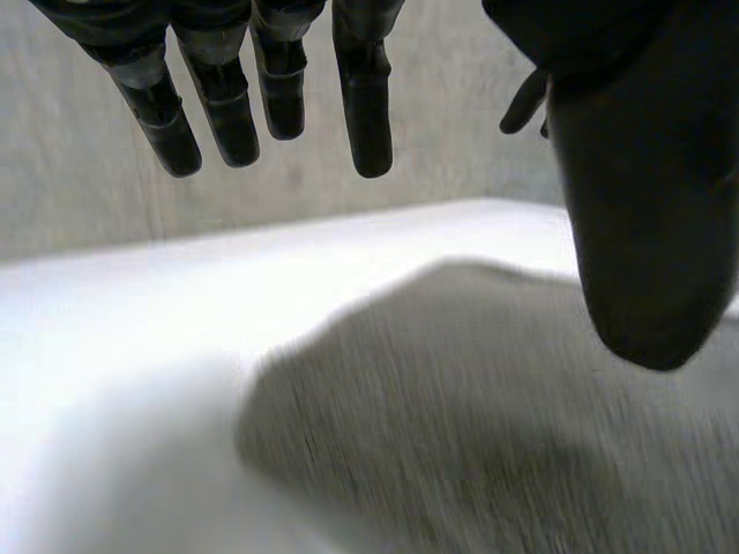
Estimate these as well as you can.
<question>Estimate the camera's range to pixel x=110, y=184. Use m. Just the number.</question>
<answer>0.57</answer>
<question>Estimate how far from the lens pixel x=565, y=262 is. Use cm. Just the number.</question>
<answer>48</answer>
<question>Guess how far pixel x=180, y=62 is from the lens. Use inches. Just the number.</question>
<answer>23</answer>
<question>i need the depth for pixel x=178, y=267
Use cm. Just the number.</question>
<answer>50</answer>
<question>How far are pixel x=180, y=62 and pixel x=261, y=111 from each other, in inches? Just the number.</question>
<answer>5</answer>
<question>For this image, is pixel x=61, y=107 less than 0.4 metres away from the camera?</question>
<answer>no</answer>
